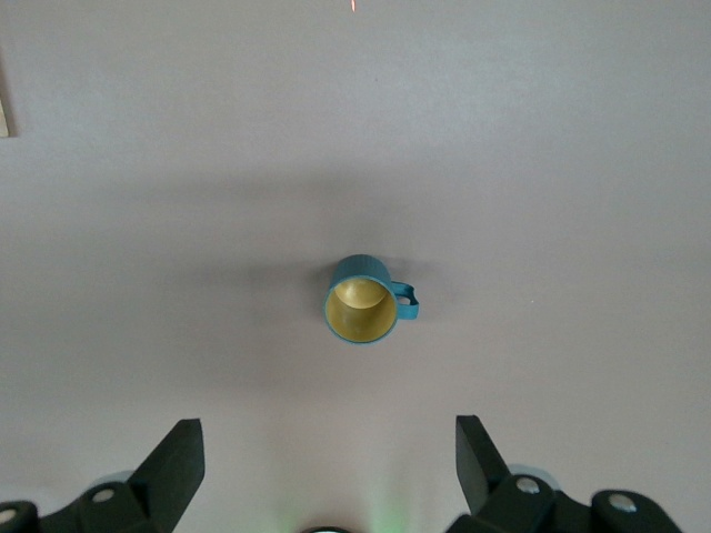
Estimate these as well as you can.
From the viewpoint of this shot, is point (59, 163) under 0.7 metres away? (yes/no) Yes.
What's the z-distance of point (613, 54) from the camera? 0.471 metres.
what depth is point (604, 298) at 0.555 metres.
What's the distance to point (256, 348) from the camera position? 0.596 metres.
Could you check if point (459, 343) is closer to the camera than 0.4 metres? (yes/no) No.
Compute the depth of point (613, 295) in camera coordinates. 0.554 metres.
